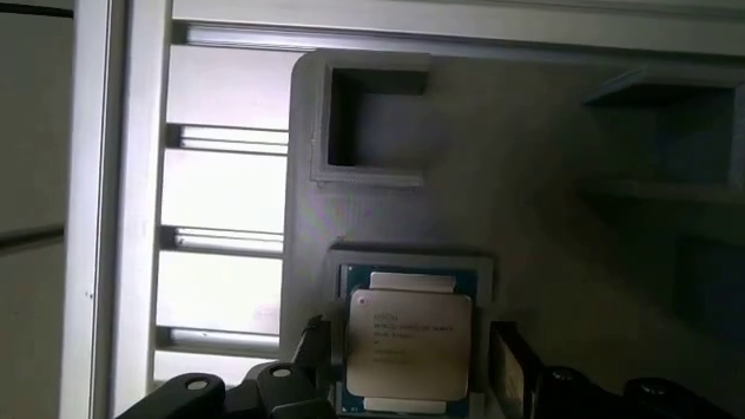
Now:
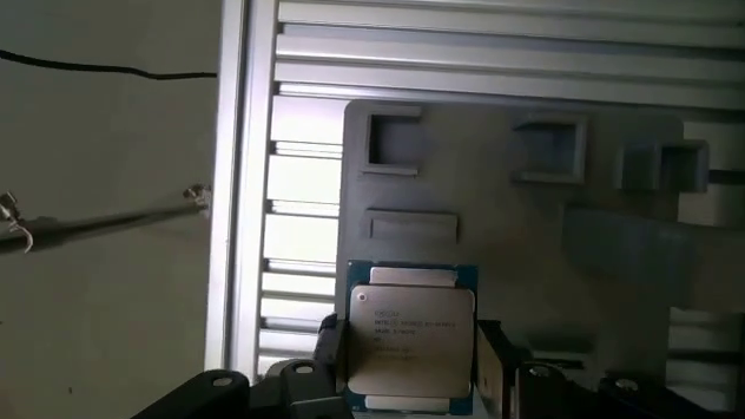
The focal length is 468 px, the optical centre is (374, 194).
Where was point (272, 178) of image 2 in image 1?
[173, 189]
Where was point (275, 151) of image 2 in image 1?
[178, 142]
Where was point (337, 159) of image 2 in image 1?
[281, 156]
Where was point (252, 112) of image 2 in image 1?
[138, 74]
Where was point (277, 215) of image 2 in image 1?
[181, 251]
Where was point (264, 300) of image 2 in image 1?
hidden
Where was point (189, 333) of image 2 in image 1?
hidden
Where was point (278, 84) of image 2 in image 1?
[181, 26]
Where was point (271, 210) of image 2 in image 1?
[173, 243]
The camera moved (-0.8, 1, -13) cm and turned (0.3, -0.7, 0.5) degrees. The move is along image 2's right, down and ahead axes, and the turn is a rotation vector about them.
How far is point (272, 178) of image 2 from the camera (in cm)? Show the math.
In image 1: (173, 189)
Lens distortion: small
With the camera's turn undone = (173, 189) rotated by (-0.3, 0.7, -0.5) degrees = (180, 193)
Disparity in x = 180 - 272 = -92 px
Pixels from centre = 180 - 374 = -194 px
Depth = (focal length * move right - pixels from centre * move ahead) / disparity = (468 * (-0.8) - (-194) * (-13)) / (-92) = (-374.4 - 2522) / (-92) = -2896.4 / (-92) = 31.5 cm
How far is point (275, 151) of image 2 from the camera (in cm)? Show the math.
In image 1: (178, 142)
Lens distortion: small
With the camera's turn undone = (178, 142) rotated by (-0.3, 0.7, -0.5) degrees = (184, 146)
Disparity in x = 184 - 275 = -91 px
Pixels from centre = 184 - 374 = -190 px
Depth = (focal length * move right - pixels from centre * move ahead) / disparity = (468 * (-0.8) - (-190) * (-13)) / (-91) = (-374.4 - 2470) / (-91) = -2844.4 / (-91) = 31.3 cm
